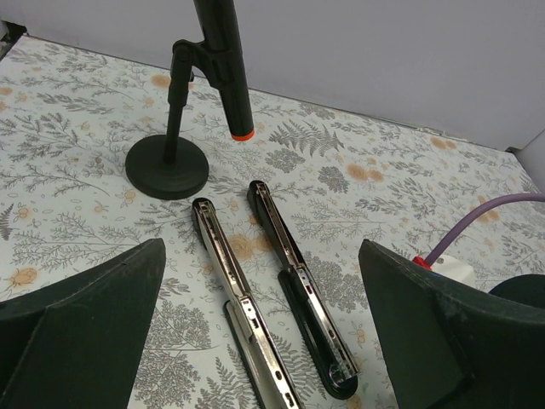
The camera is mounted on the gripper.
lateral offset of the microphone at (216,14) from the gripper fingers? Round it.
left 5 cm
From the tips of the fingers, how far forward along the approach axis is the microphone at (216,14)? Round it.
approx. 25 cm
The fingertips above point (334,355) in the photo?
yes
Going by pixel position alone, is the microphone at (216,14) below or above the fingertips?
above
